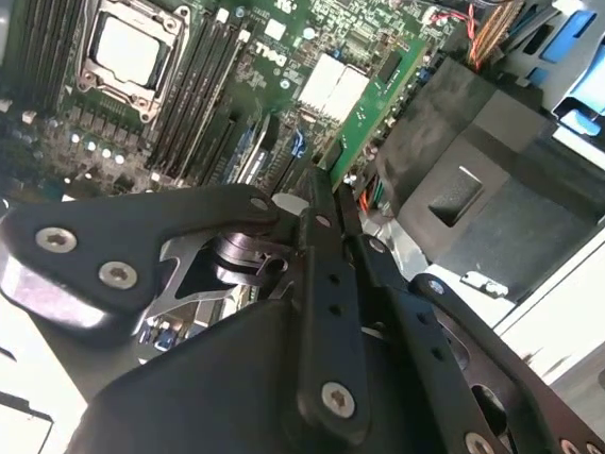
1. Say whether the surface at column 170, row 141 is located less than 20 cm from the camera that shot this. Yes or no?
No
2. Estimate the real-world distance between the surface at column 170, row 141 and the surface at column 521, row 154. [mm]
Somewhere around 276 mm.
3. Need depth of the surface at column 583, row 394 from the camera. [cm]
About 184.8 cm from the camera.
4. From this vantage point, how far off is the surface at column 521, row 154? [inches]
Approximately 8.7 in.
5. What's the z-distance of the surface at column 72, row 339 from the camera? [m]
Depth: 0.071 m.
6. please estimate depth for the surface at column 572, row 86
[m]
The camera is 0.212 m from the surface at column 572, row 86.
